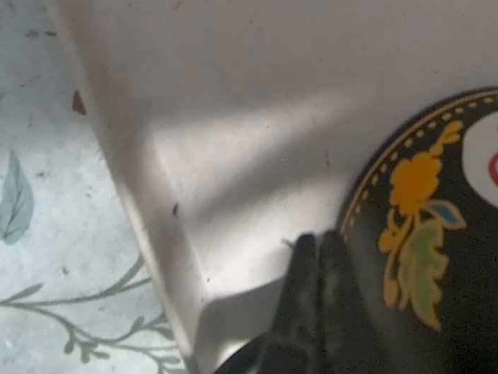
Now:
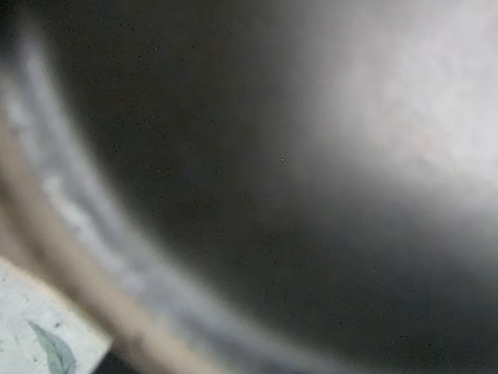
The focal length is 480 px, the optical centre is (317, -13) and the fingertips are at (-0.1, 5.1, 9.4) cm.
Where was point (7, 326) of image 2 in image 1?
out of view
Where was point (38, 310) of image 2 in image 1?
[35, 143]
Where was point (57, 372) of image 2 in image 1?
out of view
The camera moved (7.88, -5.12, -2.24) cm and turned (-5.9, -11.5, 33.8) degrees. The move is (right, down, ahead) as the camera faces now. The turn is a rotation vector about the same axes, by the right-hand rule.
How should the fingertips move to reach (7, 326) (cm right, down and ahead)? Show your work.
In image 1: out of view, so can't triangulate
Depth by eye ≈ 17.0 cm
Right of the camera ≈ -11.0 cm
Down from the camera ≈ 11.2 cm
From the fingertips = (right, down, depth) - fingertips = (-11.0, 11.2, 17.0) - (-0.1, 5.1, 9.4) = (-10.9, 6.1, 7.6) cm
If I closed now, would that point be between the fingertips? no
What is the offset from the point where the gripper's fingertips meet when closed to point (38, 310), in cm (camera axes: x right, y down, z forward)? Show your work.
In image 1: (35, 143)
Lens distortion: small
With the camera's turn undone = (35, 143) rotated by (5.9, 11.5, -33.8) degrees = (258, 173)
Shift in x = 258 - 38 = 220 px
Pixels from centre = 258 - 317 = -59 px
Depth = (focal length × move right - pixels from centre × move ahead) / shift = (480 × 7.88 - (-59) × (-2.24)) / 220 = (3782.4 - 132.16) / 220 = 3650.24 / 220 = 16.6 cm
Right of the camera ≈ -9.7 cm
Down from the camera ≈ 10.4 cm
From the fingertips = (right, down, depth) - fingertips = (-9.7, 10.4, 16.6) - (-0.1, 5.1, 9.4) = (-9.6, 5.3, 7.2) cm
If I closed now, would that point be between the fingertips? no
